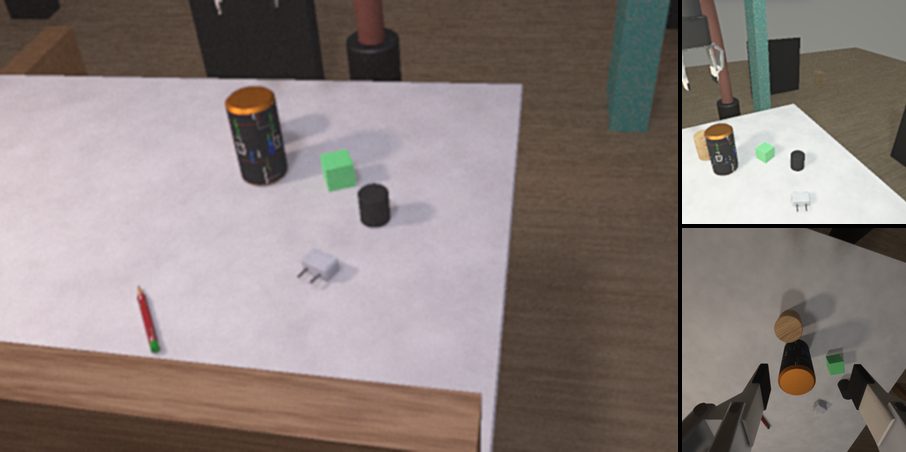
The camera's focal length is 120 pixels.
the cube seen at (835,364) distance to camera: 0.284 m
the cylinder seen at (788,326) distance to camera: 0.213 m
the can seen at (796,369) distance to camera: 0.188 m
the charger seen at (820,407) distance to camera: 0.365 m
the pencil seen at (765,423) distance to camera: 0.414 m
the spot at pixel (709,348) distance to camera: 0.313 m
